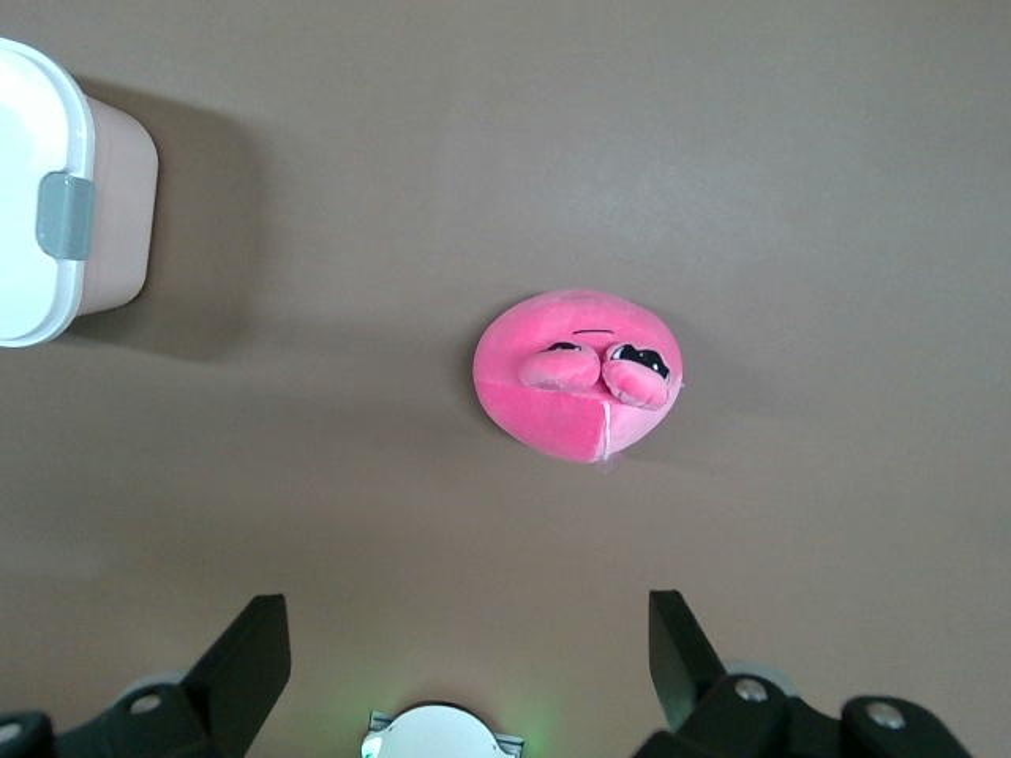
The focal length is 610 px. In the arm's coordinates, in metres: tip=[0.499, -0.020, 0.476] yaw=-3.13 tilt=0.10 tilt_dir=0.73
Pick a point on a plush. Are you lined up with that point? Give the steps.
Plush: at (577, 367)
Where the gripper would land: (523, 384)
Gap right in the image: about 0.040 m
Gap up in the image: about 0.018 m
Image right, in the arm's axes = (cos(yaw), sin(yaw)) = (cos(-3.13), sin(-3.13)) = (-1.000, -0.012)
Image up, in the arm's axes = (-sin(yaw), cos(yaw)) = (0.012, -1.000)
Move = gap right * image right + gap up * image up = 0.040 * (-1.000, -0.012) + 0.018 * (0.012, -1.000) = (-0.040, -0.018) m
New position = tip + move = (0.499, -0.020) + (-0.040, -0.018) = (0.459, -0.038) m
Distance to move = sqrt((-0.040)^2 + (-0.018)^2) = 0.044 m
Lined up (within 0.02 m)? 0.044 >= 0.02, so no
